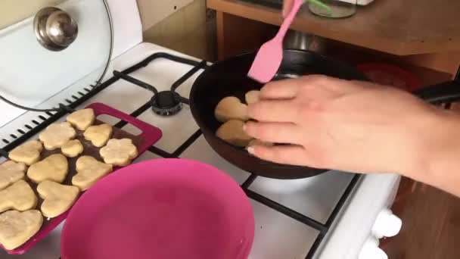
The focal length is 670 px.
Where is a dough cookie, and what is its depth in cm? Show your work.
Position in the image: (56, 198)
Opposite edges: (43, 201), (79, 191)
Size in pixels = sqrt((79 - 43)**2 + (201 - 191)**2) = 37 px
True size ~ 4.8 cm
Depth = focal length * true size / size in pixels = 670 * 4.8 / 37 = 86.9 cm
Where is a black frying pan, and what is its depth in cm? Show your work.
Position in the image: (242, 84)
Opposite edges: (192, 111), (458, 84)
Size in pixels = sqrt((458 - 192)**2 + (111 - 84)**2) = 267 px
True size ~ 41.4 cm
Depth = focal length * true size / size in pixels = 670 * 41.4 / 267 = 103.9 cm
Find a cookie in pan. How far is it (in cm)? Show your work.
Position in the image: (231, 110)
Opposite edges: (214, 110), (247, 110)
Size in pixels = 247 - 214 = 33 px
True size ~ 5.0 cm
Depth = focal length * true size / size in pixels = 670 * 5.0 / 33 = 101.5 cm
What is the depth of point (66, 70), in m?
1.065
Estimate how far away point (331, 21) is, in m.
1.299
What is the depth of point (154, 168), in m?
0.906
